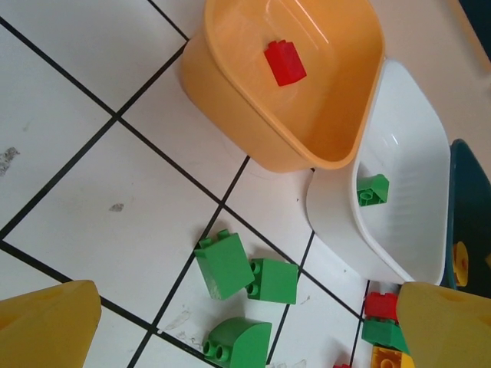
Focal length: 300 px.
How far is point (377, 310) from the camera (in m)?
0.310
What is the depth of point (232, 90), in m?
0.201
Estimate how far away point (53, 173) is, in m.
0.176
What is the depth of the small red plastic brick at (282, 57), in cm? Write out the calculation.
True size ≈ 4.3 cm
Edge pixels: (276, 42), (293, 82)
Apparent size = sqrt((293 - 276)^2 + (82 - 42)^2) = 43 px
Distance = focal length * true size / apparent size = 300 * 4.3 / 43 = 30.0 cm
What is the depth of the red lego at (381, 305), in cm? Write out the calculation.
True size ≈ 2.2 cm
Edge pixels: (381, 294), (381, 317)
Apparent size = 317 - 294 = 23 px
Distance = focal length * true size / apparent size = 300 * 2.2 / 23 = 28.7 cm
